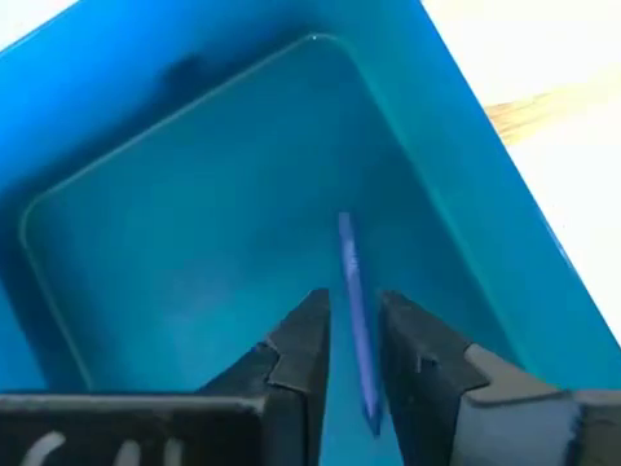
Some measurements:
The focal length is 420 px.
**The slim blue-purple pen located at (355, 291) is how far from the camera, in centimeters? A rough figure will do. Don't use digits.**
Seventeen centimetres

**Would the tool's pointing direction hit within 4 centimetres of the slim blue-purple pen located at (355, 291)? Reply YES or NO.**
YES

